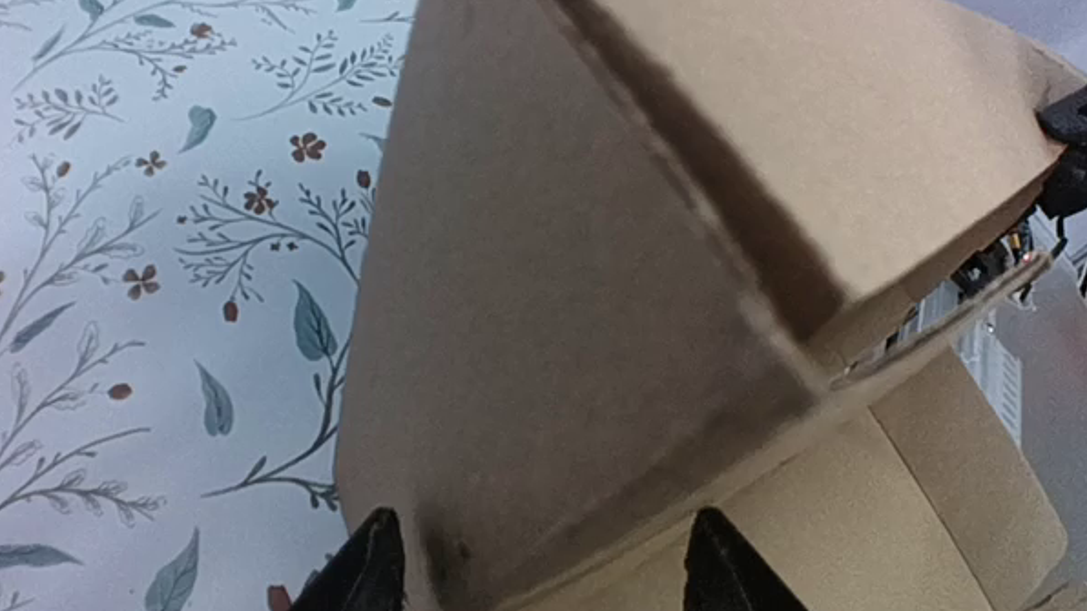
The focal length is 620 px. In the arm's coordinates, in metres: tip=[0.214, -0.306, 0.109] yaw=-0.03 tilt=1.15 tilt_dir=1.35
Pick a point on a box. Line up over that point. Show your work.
Box: pixel (690, 152)
Where the gripper would land: (412, 587)
Offset right in the picture ≈ -0.019 m (as if seen from straight overhead; perspective puts the point's pixel right of the landing spot)
Offset up in the picture ≈ 0.015 m
Picture right, in the arm's axes = (cos(yaw), sin(yaw)) = (cos(-0.03), sin(-0.03)) = (1.000, -0.030)
Picture up, in the arm's axes = (-sin(yaw), cos(yaw)) = (0.030, 1.000)
Move = offset right × picture right + offset up × picture up = -0.019 × (1.000, -0.030) + 0.015 × (0.030, 1.000) = (-0.019, 0.016) m
Target = tip + move = (0.214, -0.306) + (-0.019, 0.016) = (0.195, -0.290) m
Length of the move = √((-0.019)² + 0.016²) = 0.025 m
Lined up before moving (within 0.02 m)? 0.025 ≥ 0.02, so no
